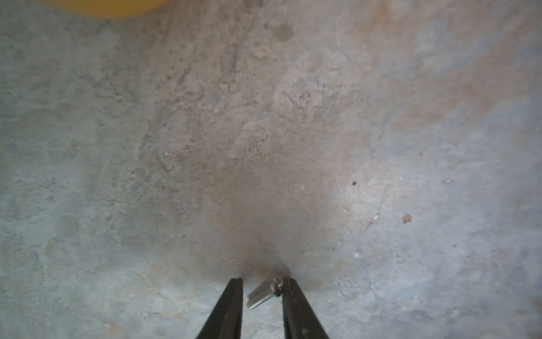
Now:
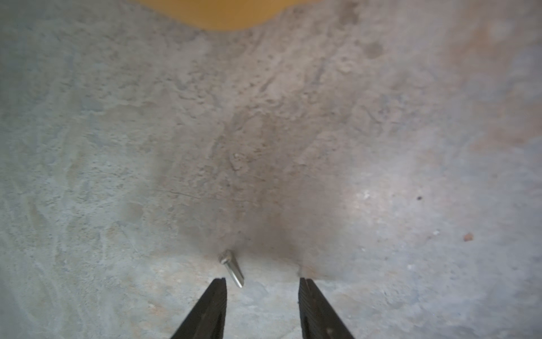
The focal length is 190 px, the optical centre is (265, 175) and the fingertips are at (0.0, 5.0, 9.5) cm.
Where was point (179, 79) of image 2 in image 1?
[92, 76]
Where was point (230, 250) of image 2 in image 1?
[177, 257]
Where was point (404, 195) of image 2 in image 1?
[339, 182]
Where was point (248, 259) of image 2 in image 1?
[198, 264]
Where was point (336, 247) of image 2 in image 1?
[282, 242]
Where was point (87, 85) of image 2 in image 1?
out of view
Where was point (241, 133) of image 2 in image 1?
[166, 130]
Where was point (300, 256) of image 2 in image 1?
[248, 255]
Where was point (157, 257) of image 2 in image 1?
[103, 272]
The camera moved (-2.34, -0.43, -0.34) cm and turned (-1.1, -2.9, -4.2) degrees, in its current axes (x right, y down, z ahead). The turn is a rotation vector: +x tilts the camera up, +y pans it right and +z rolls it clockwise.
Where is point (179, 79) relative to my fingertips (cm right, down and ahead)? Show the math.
Same point in image 1: (92, 76)
Lens distortion: small
Corrected for the turn = (92, 76) rotated by (1.1, 2.9, 4.2) degrees = (115, 64)
Disparity in x = 115 - 179 = -64 px
Pixels from centre = 115 - 265 = -150 px
Depth = (focal length * move right - pixels from centre * move ahead) / disparity = (190 * (-2.34) - (-150) * (-0.34)) / (-64) = (-444.6 - 51) / (-64) = -495.6 / (-64) = 7.7 cm
Right of the camera ≈ -3.5 cm
Down from the camera ≈ -3.7 cm
Offset = (right, down, depth) - fingertips = (-3.5, -3.7, 7.7) - (0.0, 5.0, 9.5) = (-3.5, -8.7, -1.8) cm
If I closed now, would that point be between the fingertips? no
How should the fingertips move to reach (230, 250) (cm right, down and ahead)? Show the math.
Same point in image 1: (177, 257)
Lens distortion: small
Corrected for the turn = (177, 257) rotated by (1.1, 2.9, 4.2) degrees = (184, 245)
Disparity in x = 184 - 230 = -46 px
Pixels from centre = 184 - 265 = -81 px
Depth = (focal length * move right - pixels from centre * move ahead) / disparity = (190 * (-2.34) - (-81) * (-0.34)) / (-46) = (-444.6 - 27.54) / (-46) = -472.14 / (-46) = 10.3 cm
Right of the camera ≈ -1.9 cm
Down from the camera ≈ 3.8 cm
Offset = (right, down, depth) - fingertips = (-1.9, 3.8, 10.3) - (0.0, 5.0, 9.5) = (-1.9, -1.2, 0.8) cm
If I closed now, would that point be between the fingertips? maybe
